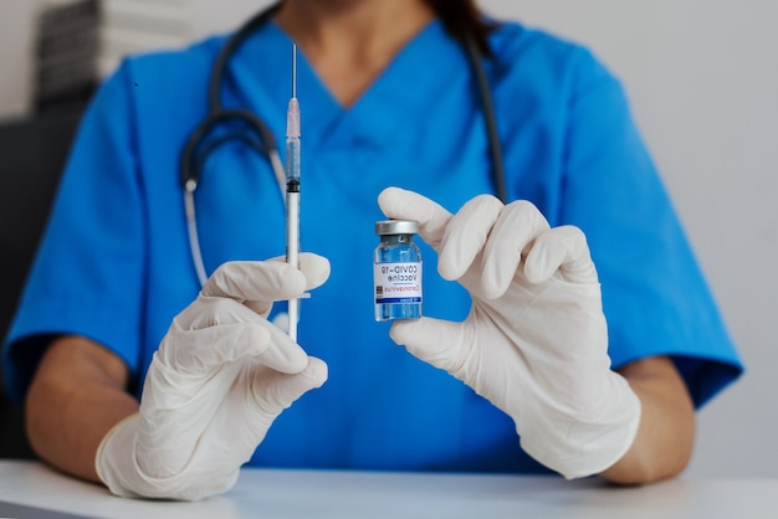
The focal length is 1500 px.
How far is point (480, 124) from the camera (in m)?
0.910
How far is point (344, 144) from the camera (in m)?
0.910
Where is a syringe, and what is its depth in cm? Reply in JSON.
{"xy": [293, 189], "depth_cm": 65.0}
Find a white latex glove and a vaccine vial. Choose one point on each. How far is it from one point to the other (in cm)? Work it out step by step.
White latex glove: pixel (525, 329), depth ≈ 68.3 cm
Vaccine vial: pixel (397, 271), depth ≈ 62.6 cm
Gap across the image ≈ 6.5 cm
Depth gap = 68.3 − 62.6 = 5.7 cm
Total distance = √(gap across the image² + depth gap²) = √(6.5² + 5.7²) = 8.6 cm
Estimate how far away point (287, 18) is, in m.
0.990
